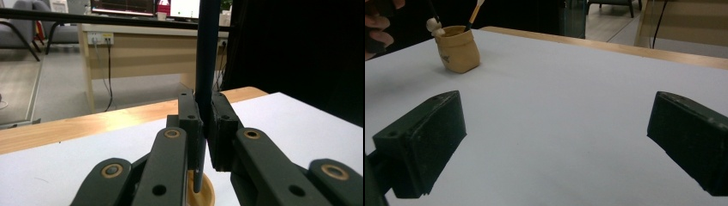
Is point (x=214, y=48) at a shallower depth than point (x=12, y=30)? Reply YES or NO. YES
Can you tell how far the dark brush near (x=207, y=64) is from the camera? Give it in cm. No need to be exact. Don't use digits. Nine centimetres
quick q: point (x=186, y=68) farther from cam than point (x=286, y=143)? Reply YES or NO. YES
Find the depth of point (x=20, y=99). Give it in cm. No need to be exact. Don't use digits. One hundred seventy centimetres
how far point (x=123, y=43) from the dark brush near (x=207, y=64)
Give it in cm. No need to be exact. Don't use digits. One hundred forty-seven centimetres
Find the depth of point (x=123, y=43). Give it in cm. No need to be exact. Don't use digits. One hundred forty-one centimetres
